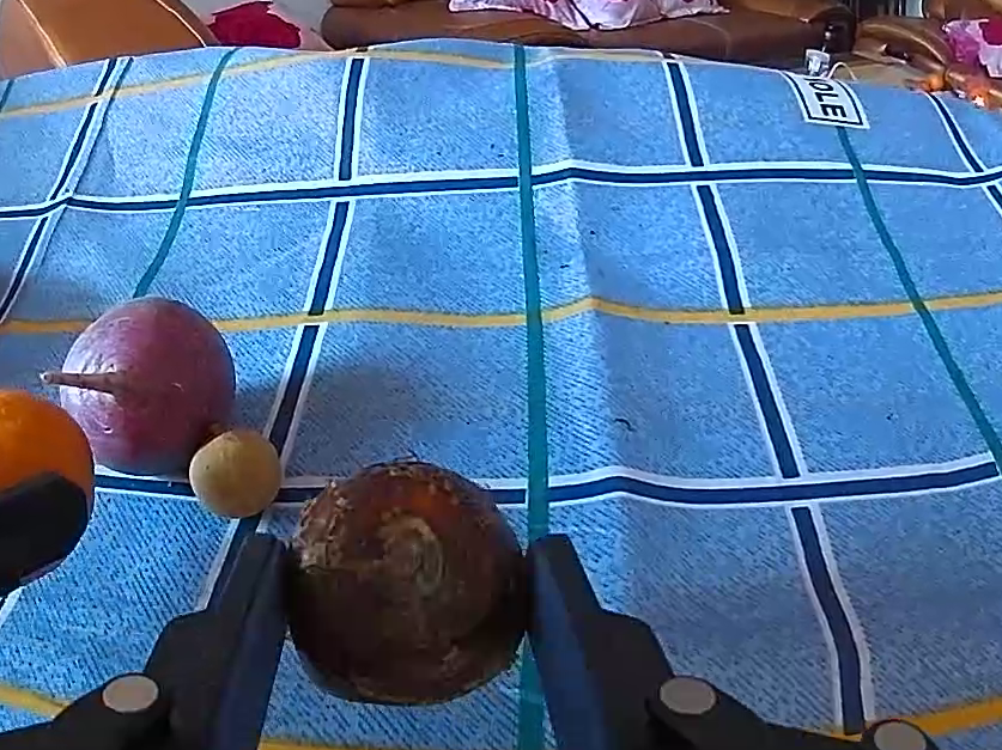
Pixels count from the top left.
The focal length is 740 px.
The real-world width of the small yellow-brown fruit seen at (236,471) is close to 0.024m.
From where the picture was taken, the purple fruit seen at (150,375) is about 0.184m away.
